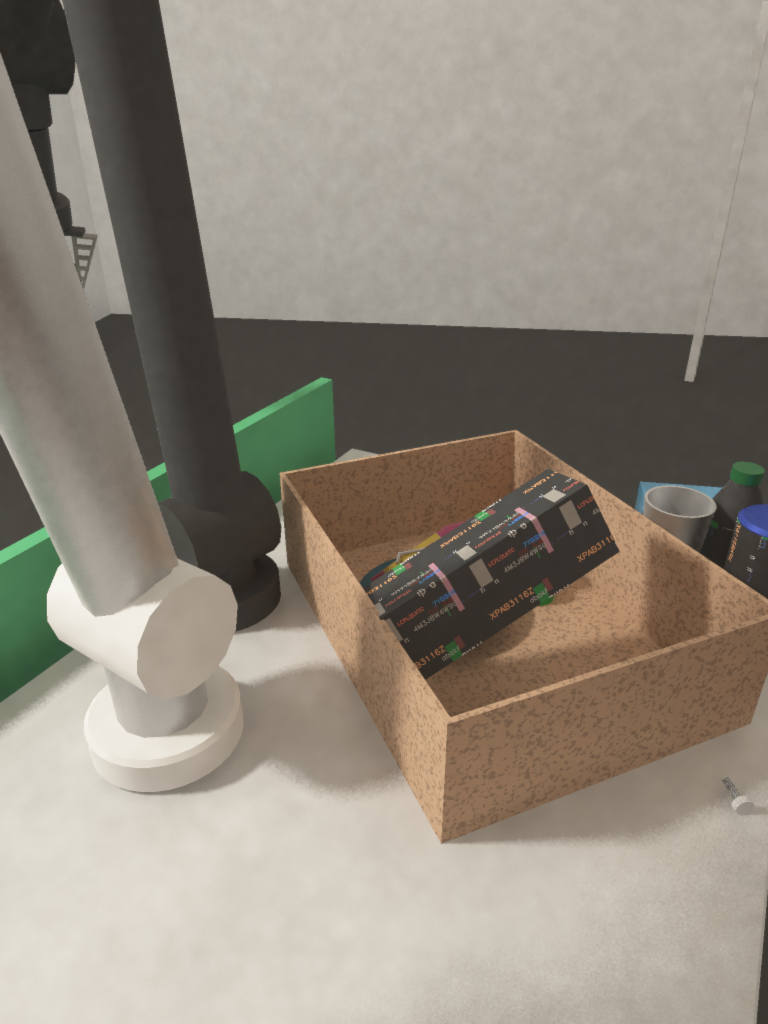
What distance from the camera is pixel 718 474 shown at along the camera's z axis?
249.1cm

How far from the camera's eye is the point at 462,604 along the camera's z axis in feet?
1.903

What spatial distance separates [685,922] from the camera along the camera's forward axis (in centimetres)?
47.9

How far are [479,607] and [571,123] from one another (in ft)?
12.139

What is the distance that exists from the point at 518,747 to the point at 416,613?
4.94 inches

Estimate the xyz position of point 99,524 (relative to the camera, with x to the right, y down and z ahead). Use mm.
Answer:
(-182, 8, 465)

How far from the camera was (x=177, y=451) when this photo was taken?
0.675m

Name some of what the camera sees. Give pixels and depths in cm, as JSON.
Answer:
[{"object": "bolt", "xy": [739, 800], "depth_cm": 54.6}]

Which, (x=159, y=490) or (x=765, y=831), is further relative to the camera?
(x=159, y=490)

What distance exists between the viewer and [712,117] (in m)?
3.482

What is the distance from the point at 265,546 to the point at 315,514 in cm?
10.0

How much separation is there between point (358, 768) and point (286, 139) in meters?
3.918

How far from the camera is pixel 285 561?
858 millimetres

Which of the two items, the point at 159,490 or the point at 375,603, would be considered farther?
the point at 159,490

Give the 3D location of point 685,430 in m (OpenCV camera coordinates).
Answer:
(1.171, -0.317, 2.824)

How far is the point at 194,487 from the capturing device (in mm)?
688

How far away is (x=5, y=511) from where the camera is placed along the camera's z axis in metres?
2.292
